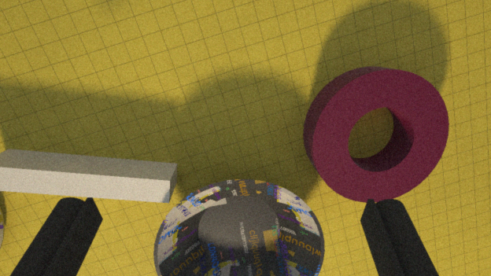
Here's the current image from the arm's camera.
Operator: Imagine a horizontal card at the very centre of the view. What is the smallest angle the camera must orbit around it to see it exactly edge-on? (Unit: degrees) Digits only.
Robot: 73
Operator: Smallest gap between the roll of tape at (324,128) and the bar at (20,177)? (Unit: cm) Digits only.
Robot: 7
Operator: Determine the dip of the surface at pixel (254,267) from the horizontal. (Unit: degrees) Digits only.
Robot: 46
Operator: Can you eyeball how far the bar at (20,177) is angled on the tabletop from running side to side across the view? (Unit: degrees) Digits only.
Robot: 7
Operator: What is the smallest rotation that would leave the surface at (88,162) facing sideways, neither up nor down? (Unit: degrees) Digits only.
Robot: 0
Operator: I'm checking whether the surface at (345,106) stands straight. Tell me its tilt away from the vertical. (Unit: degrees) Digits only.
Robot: 90
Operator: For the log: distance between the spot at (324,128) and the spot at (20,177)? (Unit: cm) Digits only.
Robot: 14
